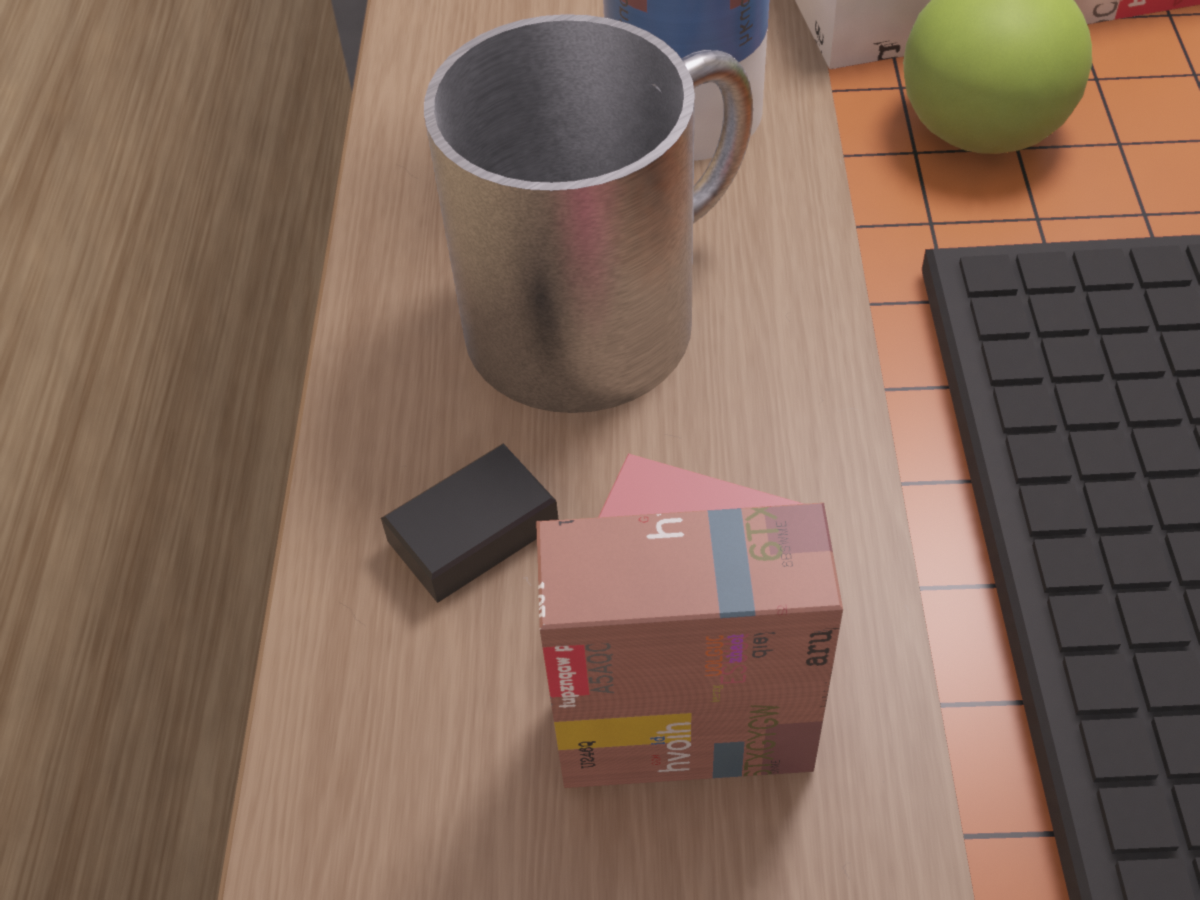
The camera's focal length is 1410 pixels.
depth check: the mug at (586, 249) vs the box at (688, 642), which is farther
The mug.
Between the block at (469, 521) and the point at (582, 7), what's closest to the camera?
The block at (469, 521).
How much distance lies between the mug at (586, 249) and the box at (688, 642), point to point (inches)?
5.2 inches.
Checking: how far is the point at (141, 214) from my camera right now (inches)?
38.7 inches.
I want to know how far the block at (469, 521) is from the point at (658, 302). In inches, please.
3.5 inches.
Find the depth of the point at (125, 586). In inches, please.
36.8 inches.
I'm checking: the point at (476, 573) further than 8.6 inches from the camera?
Yes.
